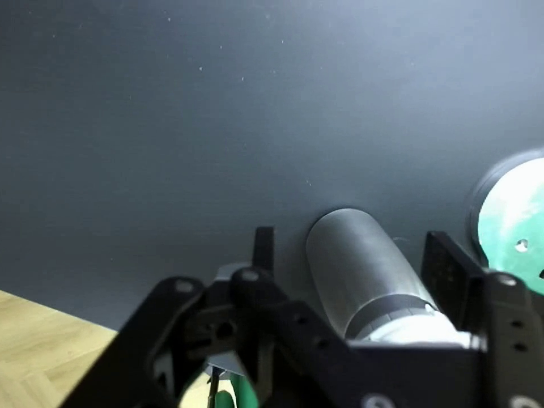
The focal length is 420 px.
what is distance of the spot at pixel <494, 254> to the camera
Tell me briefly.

The spot at pixel <494, 254> appears at a camera distance of 496 mm.

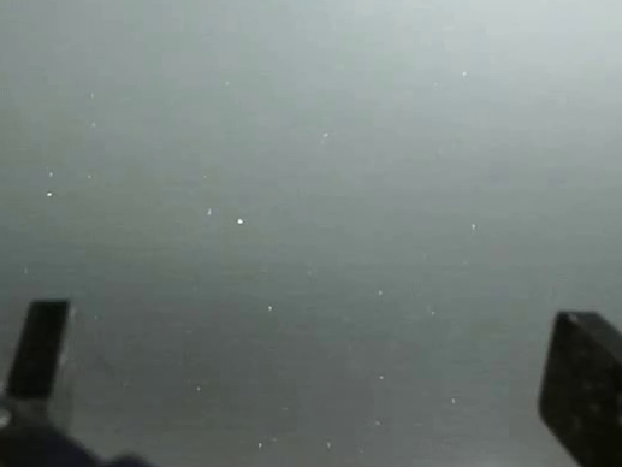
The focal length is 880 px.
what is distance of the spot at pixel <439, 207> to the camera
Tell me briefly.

The spot at pixel <439, 207> appears at a camera distance of 568 mm.

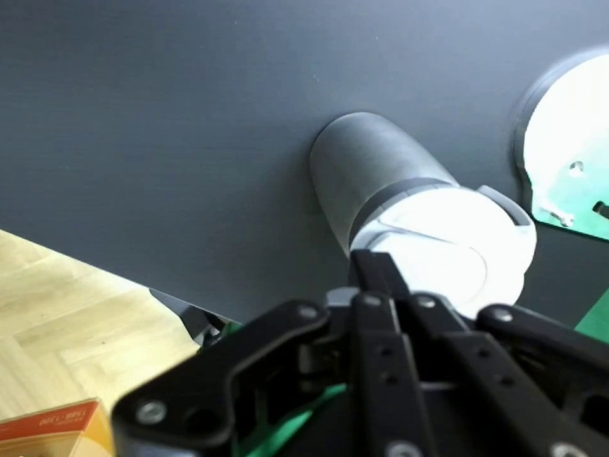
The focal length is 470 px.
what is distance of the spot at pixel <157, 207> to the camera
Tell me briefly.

The spot at pixel <157, 207> appears at a camera distance of 463 mm.

